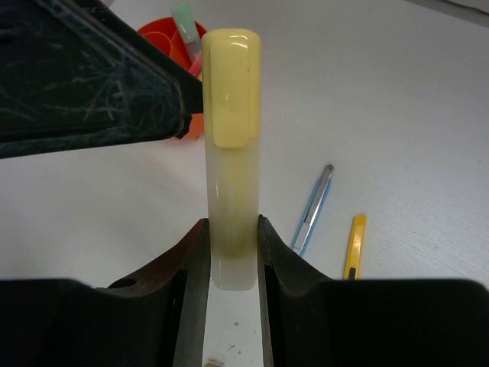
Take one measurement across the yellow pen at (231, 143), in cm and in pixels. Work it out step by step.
Physical size ≈ 11.8 cm
Edge pixels: (231, 29), (231, 289)
Apparent size = 289 − 29 = 260 px
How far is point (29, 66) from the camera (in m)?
0.06
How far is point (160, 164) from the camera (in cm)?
45.5
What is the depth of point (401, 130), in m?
0.38
